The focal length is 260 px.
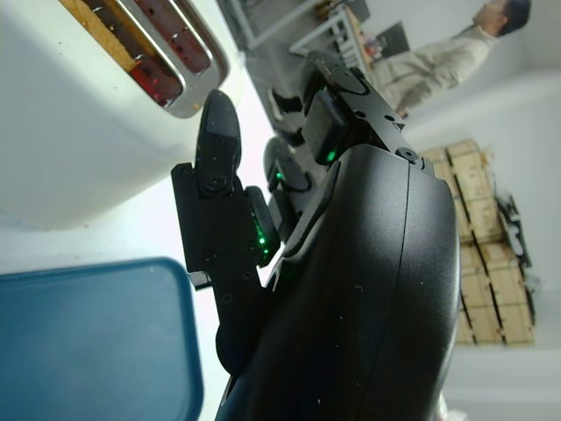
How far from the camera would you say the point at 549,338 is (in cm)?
264.5

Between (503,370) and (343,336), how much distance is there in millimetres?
3818

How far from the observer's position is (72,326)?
0.635ft

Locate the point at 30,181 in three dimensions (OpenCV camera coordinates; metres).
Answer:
(-0.135, -0.014, 0.145)

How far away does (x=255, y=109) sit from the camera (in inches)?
20.54

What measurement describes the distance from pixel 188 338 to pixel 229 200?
250mm

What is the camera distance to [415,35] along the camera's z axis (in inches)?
116.24

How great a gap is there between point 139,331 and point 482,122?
12.227 ft

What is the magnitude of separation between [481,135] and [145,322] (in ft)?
12.132

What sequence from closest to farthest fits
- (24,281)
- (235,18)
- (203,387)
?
(24,281)
(203,387)
(235,18)

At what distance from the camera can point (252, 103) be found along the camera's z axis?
51.5 cm

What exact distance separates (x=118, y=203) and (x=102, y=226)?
9.2 centimetres

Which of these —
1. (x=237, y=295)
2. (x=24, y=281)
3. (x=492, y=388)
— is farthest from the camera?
(x=492, y=388)

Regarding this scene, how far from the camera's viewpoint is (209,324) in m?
0.311

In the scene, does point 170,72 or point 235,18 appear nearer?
point 170,72

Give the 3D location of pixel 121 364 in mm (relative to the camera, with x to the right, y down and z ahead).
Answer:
(-125, 130, 216)

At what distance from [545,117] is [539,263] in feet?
5.246

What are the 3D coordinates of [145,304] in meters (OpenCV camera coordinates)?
(-0.120, 0.092, 0.248)

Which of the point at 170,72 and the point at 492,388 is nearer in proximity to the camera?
the point at 170,72

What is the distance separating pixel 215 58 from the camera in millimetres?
182

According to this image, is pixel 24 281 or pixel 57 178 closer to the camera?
pixel 57 178

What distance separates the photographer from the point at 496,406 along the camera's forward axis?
7.909 feet

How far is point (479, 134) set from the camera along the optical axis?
2.901 meters
